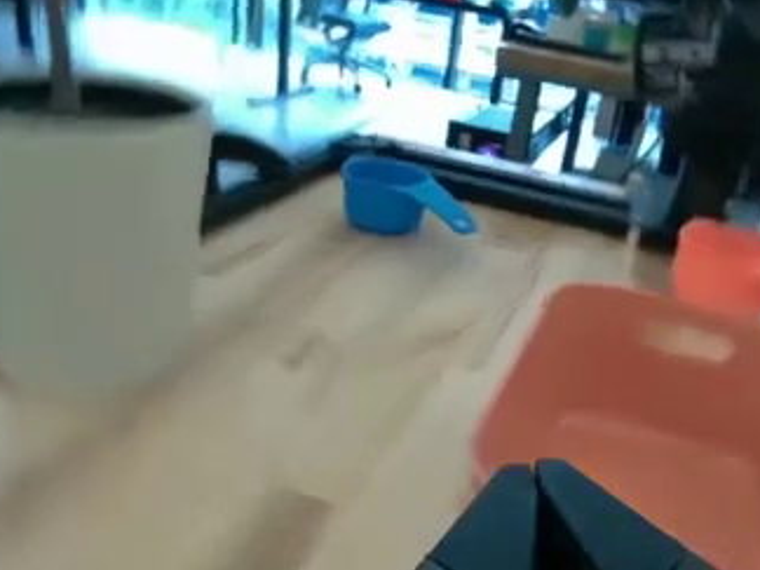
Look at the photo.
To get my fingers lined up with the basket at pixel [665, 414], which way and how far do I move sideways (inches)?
Right 3.8 inches.
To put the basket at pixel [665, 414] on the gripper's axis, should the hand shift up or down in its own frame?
Down.
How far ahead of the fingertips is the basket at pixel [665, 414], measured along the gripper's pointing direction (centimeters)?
27.0 centimeters.
